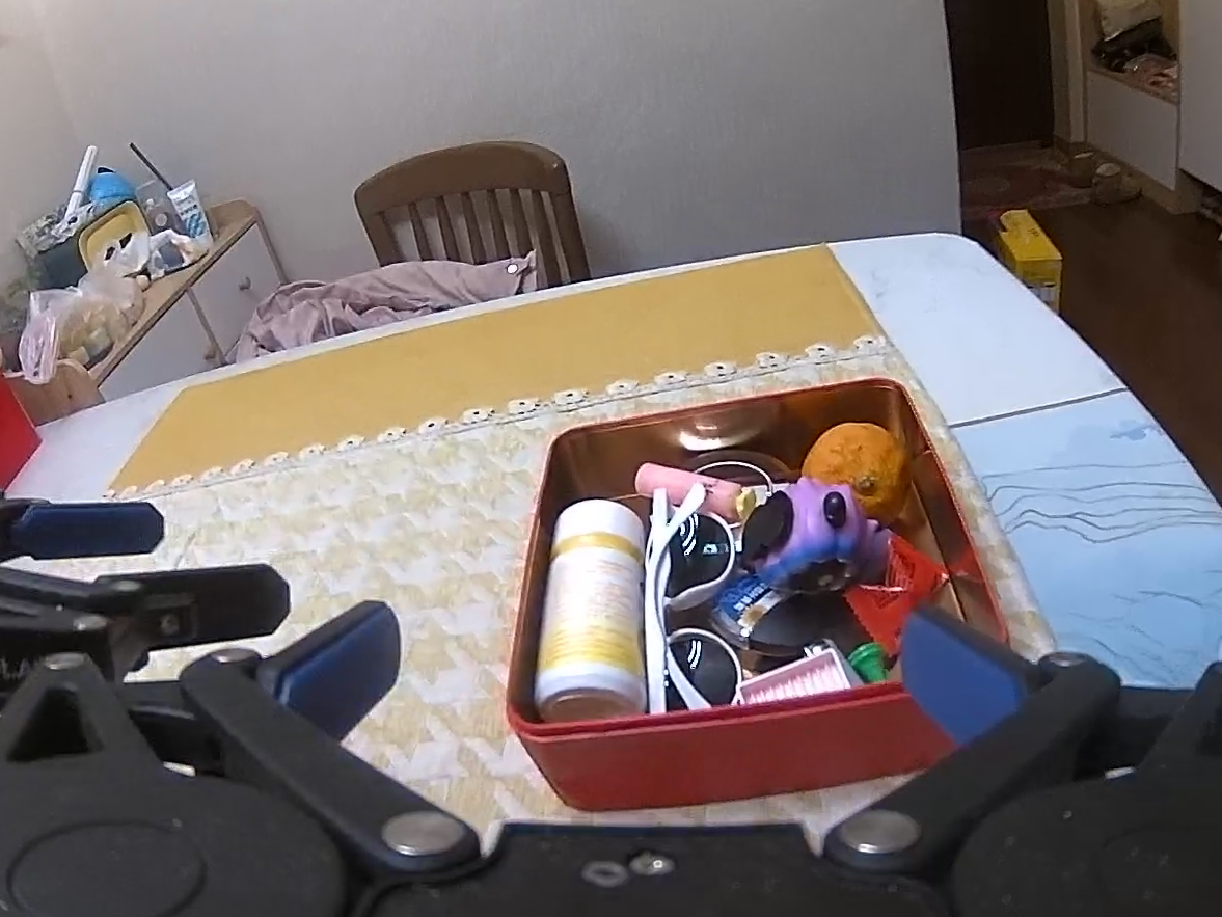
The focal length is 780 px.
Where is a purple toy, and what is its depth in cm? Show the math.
Location: (812, 539)
Endpoints: (810, 591), (820, 482)
Size in the image = sqrt((820 - 810)**2 + (591 - 482)**2) = 109 px
True size ~ 4.5 cm
Depth = focal length * true size / size in the image = 780 * 4.5 / 109 = 32.2 cm
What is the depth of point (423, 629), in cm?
39.1
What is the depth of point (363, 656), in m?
0.112
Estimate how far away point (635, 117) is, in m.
1.242
